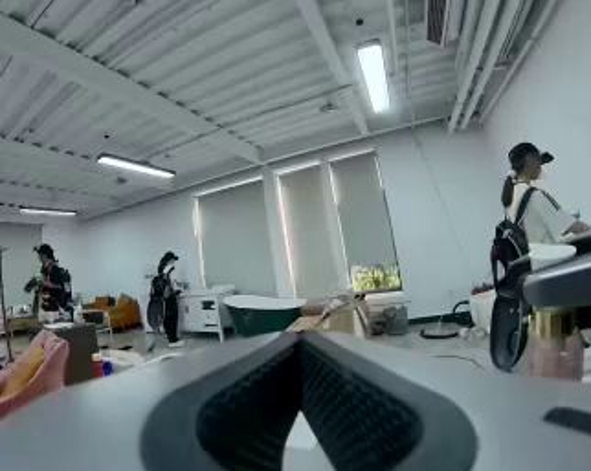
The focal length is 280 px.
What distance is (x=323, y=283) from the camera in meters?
4.318

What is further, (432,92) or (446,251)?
(446,251)

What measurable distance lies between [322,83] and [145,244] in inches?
184.74

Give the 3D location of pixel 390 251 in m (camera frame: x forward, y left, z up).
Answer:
(3.935, -1.377, -0.257)

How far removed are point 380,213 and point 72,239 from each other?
6.695 m

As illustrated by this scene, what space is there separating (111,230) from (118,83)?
15.491 feet

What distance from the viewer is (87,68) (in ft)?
5.160

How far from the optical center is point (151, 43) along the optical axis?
163.1 centimetres

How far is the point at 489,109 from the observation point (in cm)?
270.7

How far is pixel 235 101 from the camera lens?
2.713 meters

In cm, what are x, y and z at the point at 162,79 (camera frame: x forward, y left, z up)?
(210.8, 121.8, 139.3)

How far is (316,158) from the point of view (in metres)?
4.275

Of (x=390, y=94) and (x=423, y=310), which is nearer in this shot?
(x=390, y=94)

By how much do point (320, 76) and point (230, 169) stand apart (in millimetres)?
2465

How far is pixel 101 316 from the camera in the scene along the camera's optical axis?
4233 mm

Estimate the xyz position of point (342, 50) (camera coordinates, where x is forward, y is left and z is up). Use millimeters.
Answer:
(2062, -417, 1607)

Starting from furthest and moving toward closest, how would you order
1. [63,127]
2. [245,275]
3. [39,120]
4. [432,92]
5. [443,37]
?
1. [245,275]
2. [432,92]
3. [63,127]
4. [39,120]
5. [443,37]

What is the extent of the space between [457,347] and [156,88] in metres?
3.944

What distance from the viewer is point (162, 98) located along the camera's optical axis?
2.351m

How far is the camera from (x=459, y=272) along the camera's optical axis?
3.447 m

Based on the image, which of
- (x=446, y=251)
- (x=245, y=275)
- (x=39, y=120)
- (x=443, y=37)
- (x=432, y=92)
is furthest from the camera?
(x=245, y=275)

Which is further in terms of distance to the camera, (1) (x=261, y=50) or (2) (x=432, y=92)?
(2) (x=432, y=92)

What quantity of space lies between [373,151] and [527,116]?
2191 millimetres
